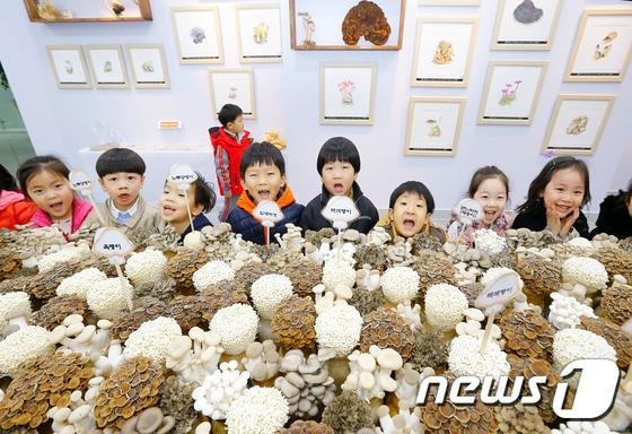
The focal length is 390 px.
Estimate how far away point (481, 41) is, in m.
2.711
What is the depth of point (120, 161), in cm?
147.8
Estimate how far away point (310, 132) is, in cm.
308.8
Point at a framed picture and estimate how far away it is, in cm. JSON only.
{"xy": [577, 123], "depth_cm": 291.4}
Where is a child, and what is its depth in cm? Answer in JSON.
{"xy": [229, 154], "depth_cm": 298.2}
